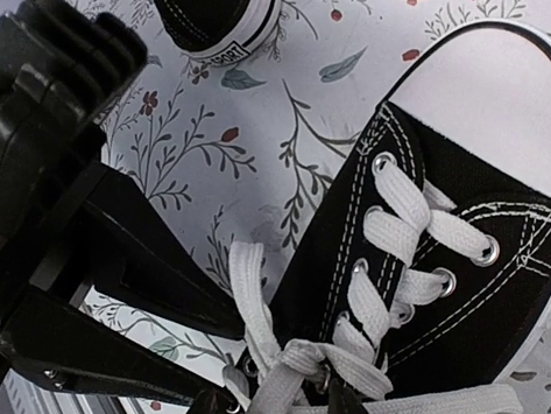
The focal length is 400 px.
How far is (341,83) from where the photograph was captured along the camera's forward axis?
0.583ft

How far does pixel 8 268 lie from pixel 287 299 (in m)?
0.094

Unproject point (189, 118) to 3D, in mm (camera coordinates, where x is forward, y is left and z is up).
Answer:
(227, 51, 52)

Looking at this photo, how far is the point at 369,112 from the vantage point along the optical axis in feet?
0.549

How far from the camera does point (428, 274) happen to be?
0.346 ft

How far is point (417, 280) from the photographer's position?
0.347 ft

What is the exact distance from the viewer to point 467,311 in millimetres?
107

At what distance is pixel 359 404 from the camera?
0.265 ft

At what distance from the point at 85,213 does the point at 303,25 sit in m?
0.147

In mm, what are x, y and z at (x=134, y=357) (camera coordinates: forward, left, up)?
(110, 43, -46)

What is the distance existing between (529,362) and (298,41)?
0.182 metres

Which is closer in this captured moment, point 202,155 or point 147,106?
point 202,155

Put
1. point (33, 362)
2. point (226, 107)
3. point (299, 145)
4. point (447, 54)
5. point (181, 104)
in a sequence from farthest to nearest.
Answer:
1. point (181, 104)
2. point (226, 107)
3. point (299, 145)
4. point (447, 54)
5. point (33, 362)

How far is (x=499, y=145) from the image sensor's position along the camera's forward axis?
0.102m

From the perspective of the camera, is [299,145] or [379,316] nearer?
[379,316]

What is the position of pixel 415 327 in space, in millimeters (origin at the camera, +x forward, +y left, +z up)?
(116, -44, -38)

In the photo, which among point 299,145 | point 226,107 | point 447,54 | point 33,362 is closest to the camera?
point 33,362

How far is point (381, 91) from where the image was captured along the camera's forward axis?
0.166m

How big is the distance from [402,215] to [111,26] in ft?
0.285

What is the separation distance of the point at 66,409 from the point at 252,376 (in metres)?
0.213

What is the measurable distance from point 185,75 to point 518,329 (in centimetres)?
22.4

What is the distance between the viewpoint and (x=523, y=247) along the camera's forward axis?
0.098 meters
